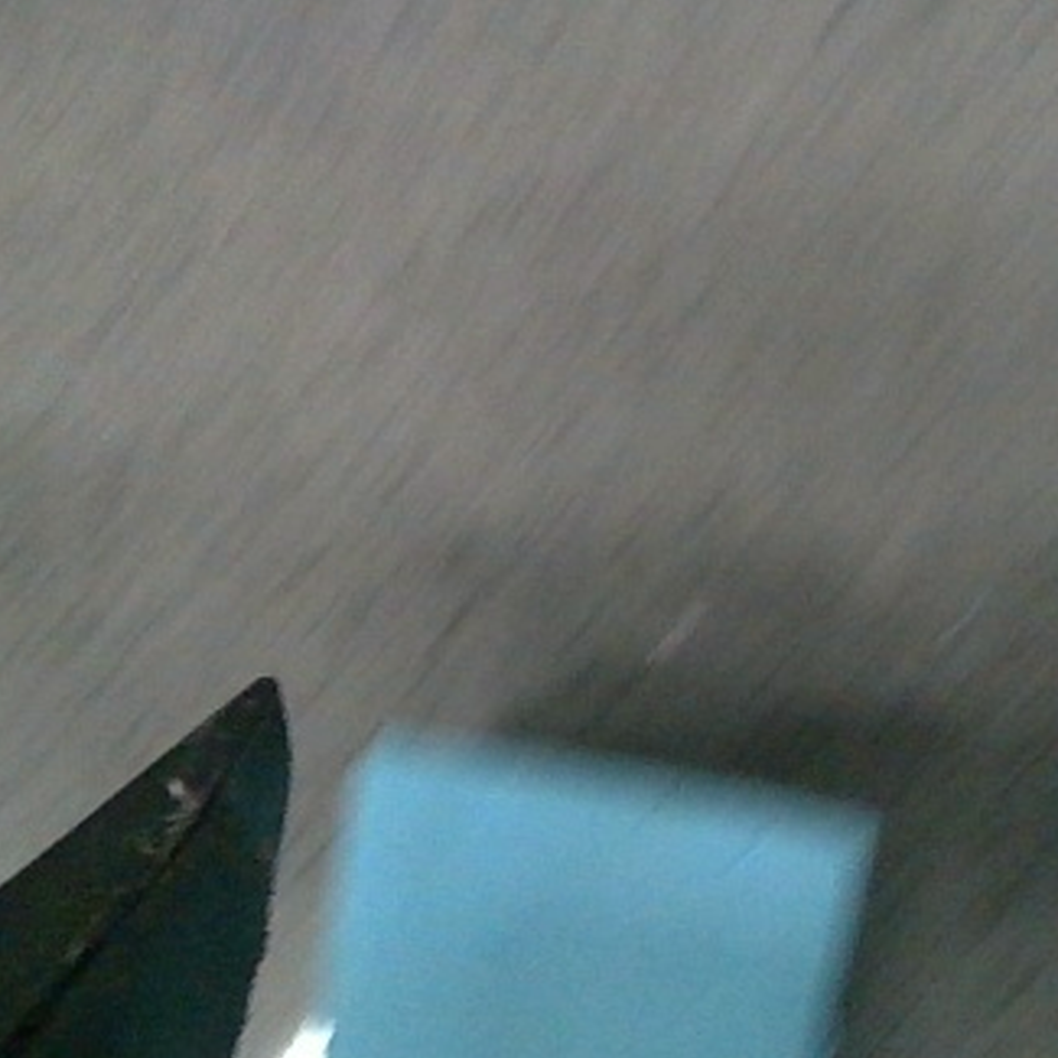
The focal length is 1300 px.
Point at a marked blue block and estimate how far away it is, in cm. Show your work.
Pixel: (590, 955)
Endpoints: (329, 957), (832, 1028)
Apparent span = sqrt((832 - 329)**2 + (1028 - 957)**2) = 508 px
Physical span ~ 5.6 cm
Distance = focal length * physical span / apparent span = 1300 * 5.6 / 508 = 14.3 cm
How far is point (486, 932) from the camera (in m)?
0.144
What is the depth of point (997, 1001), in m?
0.195
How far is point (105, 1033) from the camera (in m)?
0.072
